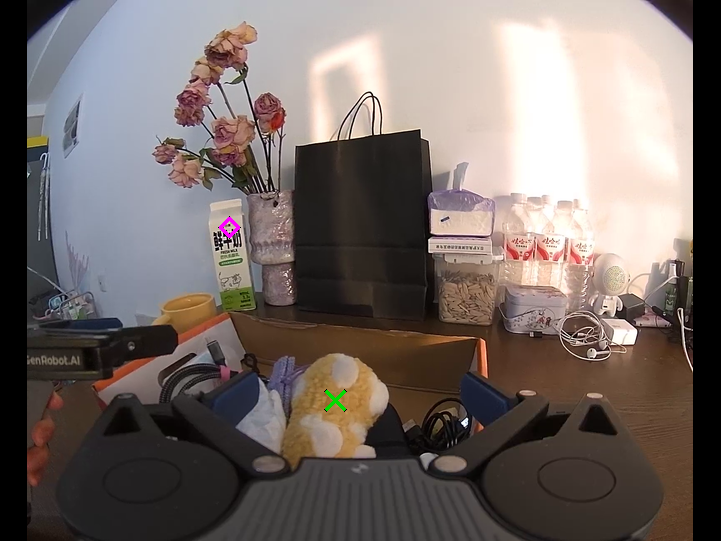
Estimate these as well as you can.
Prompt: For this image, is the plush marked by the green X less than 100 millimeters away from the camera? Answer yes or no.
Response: No.

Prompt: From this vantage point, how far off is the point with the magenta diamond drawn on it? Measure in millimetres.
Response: 578 millimeters.

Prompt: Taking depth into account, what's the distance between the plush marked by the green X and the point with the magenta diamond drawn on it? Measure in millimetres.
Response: 506 millimeters.

